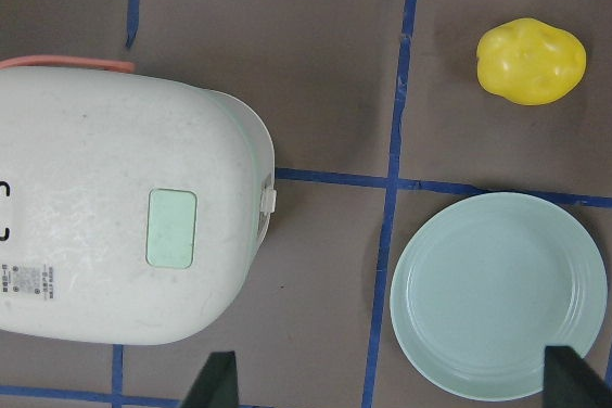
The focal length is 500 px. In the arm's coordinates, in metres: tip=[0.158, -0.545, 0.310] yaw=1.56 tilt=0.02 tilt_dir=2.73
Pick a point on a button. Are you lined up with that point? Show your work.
Button: pixel (171, 206)
Spot straight below the gripper: (361, 213)
Gap right in the image ≈ -0.109 m
Gap up in the image ≈ 0.034 m
Image right, in the arm's axes = (cos(yaw), sin(yaw)) = (cos(1.56), sin(1.56)) = (0.011, 1.000)
Image up, in the arm's axes = (-sin(yaw), cos(yaw)) = (-1.000, 0.011)
Move = gap right · image right + gap up · image up = -0.109 · (0.011, 1.000) + 0.034 · (-1.000, 0.011) = (-0.035, -0.109) m
New position = tip + move = (0.158, -0.545) + (-0.035, -0.109) = (0.123, -0.654) m
Distance to move = √((-0.035)² + (-0.109)²) = 0.114 m
Lined up (within 0.02 m)? 0.114 ≥ 0.02, so no
